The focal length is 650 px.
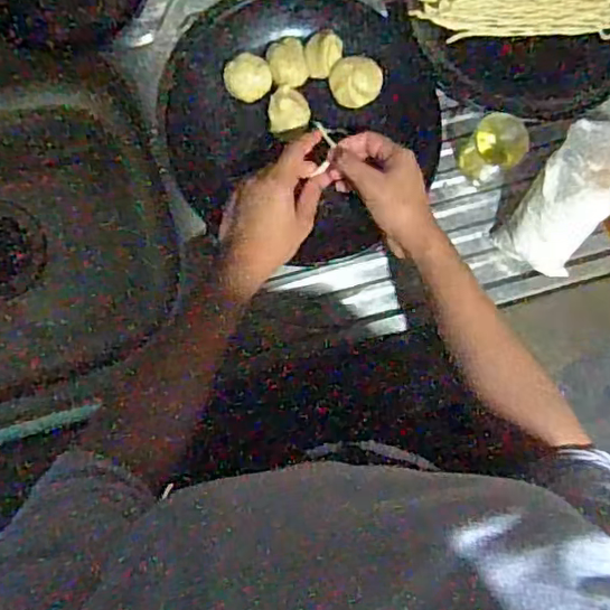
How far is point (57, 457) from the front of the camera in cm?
64.8

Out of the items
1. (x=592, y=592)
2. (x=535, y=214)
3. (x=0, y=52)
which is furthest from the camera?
(x=0, y=52)

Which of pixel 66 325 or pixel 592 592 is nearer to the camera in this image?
pixel 592 592

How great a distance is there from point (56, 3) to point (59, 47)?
37 mm

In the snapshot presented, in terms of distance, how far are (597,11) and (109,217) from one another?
535 millimetres

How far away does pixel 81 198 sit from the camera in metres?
0.702

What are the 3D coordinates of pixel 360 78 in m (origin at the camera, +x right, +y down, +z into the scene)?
(0.054, -0.212, 0.636)

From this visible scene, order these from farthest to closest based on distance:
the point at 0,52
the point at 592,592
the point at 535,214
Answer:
the point at 0,52
the point at 535,214
the point at 592,592

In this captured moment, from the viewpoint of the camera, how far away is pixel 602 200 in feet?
1.884

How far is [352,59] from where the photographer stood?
638 millimetres

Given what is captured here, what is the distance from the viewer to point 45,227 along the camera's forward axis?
71.1cm

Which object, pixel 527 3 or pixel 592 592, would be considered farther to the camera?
pixel 527 3

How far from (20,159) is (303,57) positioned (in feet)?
1.009

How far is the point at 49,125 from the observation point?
686mm

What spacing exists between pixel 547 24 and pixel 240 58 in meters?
0.310

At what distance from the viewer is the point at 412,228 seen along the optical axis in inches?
21.90

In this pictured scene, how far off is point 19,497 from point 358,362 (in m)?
0.358

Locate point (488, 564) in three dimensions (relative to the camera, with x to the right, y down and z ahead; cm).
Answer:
(7.9, 11.1, 26.6)

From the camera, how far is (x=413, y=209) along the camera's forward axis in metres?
0.560

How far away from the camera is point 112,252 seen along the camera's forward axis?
707mm

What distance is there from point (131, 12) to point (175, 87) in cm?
7.4

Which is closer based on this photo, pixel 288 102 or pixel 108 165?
pixel 288 102

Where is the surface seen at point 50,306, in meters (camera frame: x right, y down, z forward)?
(-0.270, 0.003, 0.715)
